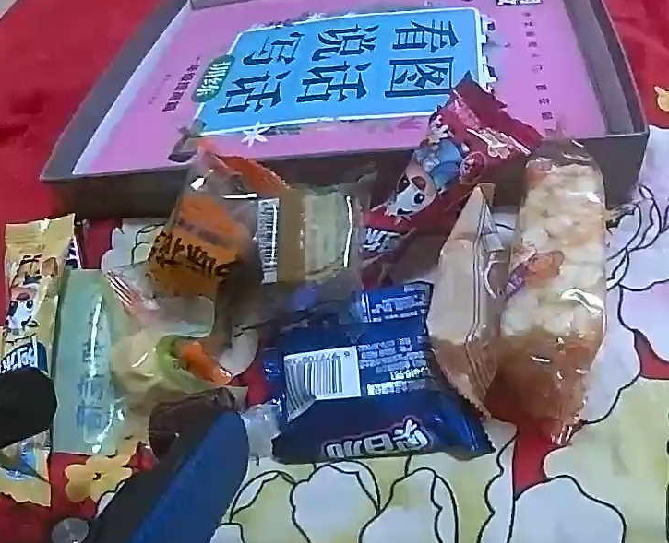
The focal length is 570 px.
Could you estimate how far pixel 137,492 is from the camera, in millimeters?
87 mm, roughly.
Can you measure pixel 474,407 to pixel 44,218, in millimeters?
Roughly 262 mm in a straight line.
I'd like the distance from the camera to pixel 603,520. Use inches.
It's roughly 5.8 in from the lens.
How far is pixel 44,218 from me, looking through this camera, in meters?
Pixel 44,218 sits about 0.303 m away.
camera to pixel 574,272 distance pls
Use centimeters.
Its depth is about 15.7 cm.
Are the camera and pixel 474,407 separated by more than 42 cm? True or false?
false
